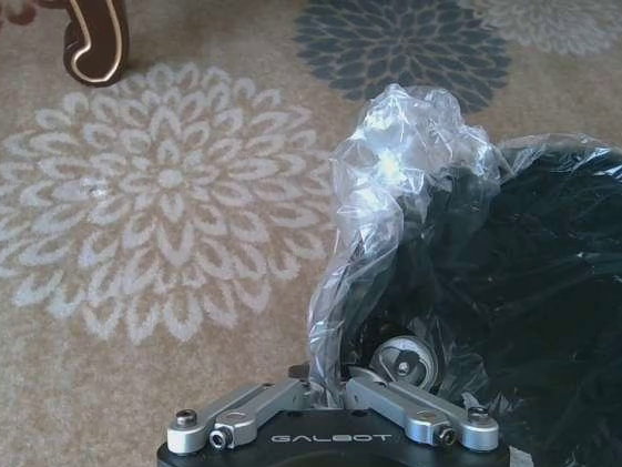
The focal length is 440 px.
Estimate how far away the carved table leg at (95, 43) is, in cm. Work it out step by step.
Actual size ~ 8.7 cm
Opposite edges: (64, 43), (128, 43)
Size in pixels = 128 - 64 = 64 px
Depth = focal length * actual size / size in pixels = 440 * 8.7 / 64 = 59.8 cm
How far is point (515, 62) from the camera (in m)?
0.747
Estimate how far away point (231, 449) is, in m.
0.129
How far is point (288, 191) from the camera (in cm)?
57.2
